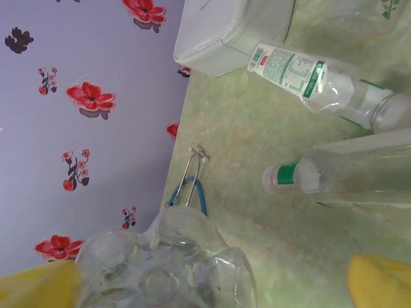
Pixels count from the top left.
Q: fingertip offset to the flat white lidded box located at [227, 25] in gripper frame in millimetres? Right: 28 mm; up: 84 mm; forward: 393 mm
